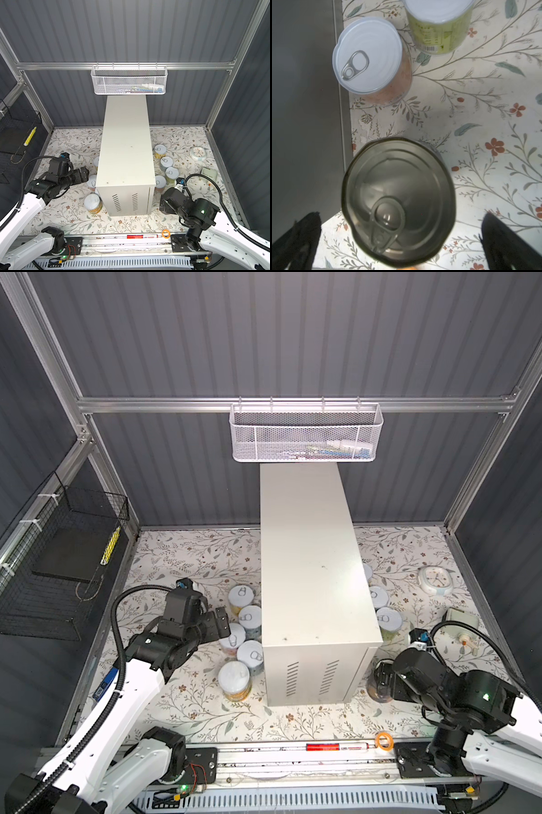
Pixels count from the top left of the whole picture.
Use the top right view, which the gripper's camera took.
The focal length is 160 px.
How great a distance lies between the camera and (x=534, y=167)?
18.7cm

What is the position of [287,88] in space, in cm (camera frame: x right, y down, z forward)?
(-10.6, -3.8, 14.1)

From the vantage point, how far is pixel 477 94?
0.200m

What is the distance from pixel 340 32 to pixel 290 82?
0.129 m

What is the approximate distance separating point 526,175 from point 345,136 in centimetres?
22.1

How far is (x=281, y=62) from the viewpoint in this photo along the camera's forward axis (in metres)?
0.135

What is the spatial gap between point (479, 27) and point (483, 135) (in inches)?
4.94

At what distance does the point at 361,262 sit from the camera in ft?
0.726

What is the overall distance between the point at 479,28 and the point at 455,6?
70mm

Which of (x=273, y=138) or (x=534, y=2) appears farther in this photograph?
(x=534, y=2)

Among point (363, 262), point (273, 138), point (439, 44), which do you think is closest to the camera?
point (273, 138)

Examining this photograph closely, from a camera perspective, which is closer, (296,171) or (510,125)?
(296,171)

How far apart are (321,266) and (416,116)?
0.234m

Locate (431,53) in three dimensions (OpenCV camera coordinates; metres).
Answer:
(0.030, -0.097, 0.206)

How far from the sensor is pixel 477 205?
19.6cm

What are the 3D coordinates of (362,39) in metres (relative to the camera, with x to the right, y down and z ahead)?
(-0.046, -0.092, 0.164)

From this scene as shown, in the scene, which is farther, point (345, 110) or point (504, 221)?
point (345, 110)

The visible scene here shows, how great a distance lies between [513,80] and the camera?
0.635 feet

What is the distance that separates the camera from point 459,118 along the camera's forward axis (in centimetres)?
20.3

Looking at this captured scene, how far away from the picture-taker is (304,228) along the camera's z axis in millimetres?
79

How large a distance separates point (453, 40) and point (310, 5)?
0.166 m

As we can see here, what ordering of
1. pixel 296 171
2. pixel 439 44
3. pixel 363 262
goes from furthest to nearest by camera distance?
1. pixel 363 262
2. pixel 439 44
3. pixel 296 171

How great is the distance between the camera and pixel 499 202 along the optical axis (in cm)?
19.2
